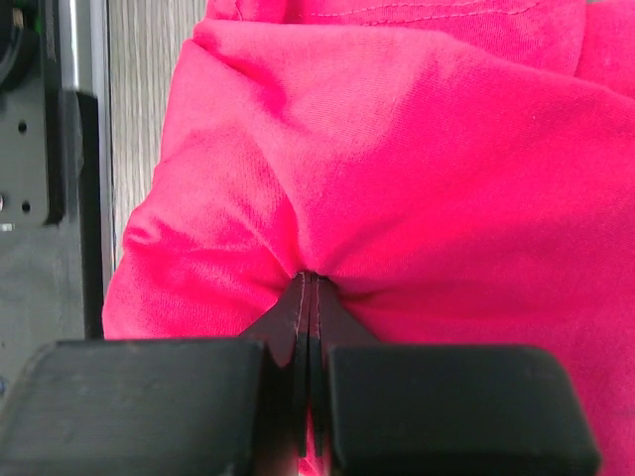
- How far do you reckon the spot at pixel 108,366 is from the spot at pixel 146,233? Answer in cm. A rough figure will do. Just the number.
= 11
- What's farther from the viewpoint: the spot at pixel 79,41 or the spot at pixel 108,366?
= spot at pixel 79,41
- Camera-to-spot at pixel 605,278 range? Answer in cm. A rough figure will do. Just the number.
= 12
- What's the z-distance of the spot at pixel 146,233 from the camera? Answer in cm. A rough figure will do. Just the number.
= 14
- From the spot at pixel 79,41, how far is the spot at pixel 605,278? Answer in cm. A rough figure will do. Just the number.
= 25
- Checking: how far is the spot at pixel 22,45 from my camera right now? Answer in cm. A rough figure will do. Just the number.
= 18
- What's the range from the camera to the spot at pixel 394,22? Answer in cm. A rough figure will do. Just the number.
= 14
